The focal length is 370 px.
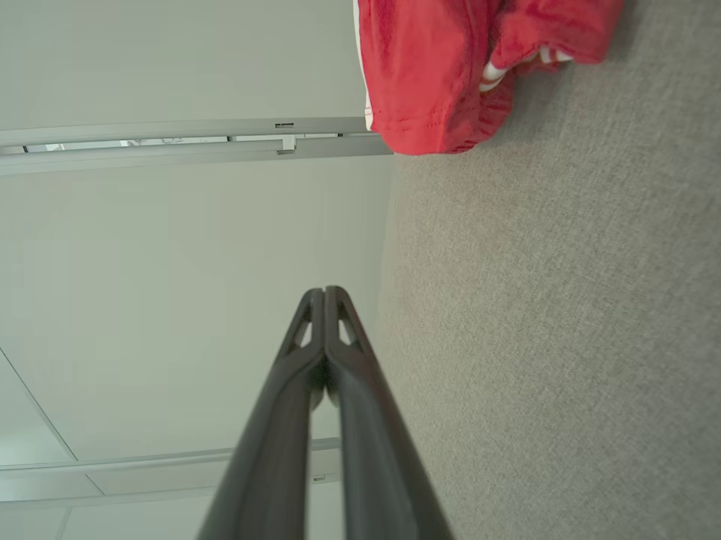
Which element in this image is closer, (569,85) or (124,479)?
(569,85)

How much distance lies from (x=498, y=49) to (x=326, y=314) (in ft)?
0.43

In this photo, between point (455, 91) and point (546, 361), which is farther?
point (546, 361)

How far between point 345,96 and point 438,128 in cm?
58.6

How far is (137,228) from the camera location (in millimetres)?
737

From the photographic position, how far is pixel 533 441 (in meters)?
0.20

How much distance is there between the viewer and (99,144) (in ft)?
2.07

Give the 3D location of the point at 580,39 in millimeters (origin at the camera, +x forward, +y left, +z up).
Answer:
(136, -77, 81)

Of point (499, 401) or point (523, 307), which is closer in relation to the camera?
point (523, 307)

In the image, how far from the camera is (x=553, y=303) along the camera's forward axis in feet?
0.61

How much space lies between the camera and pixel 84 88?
23.02 inches

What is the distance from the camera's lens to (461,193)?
260 millimetres

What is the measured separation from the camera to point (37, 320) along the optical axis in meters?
0.81

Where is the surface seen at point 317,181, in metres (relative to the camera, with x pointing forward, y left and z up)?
(0.760, 0.090, 0.183)

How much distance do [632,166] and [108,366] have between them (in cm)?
114.5

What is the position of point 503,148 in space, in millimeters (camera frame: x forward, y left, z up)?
(213, -78, 66)

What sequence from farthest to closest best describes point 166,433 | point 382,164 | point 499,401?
point 166,433, point 382,164, point 499,401

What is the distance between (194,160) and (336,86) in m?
0.31

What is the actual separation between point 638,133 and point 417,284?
0.22 meters

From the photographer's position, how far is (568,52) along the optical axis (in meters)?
0.14

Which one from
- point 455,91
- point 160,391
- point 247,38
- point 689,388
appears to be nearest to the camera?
point 689,388

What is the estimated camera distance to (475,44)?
15.2 centimetres
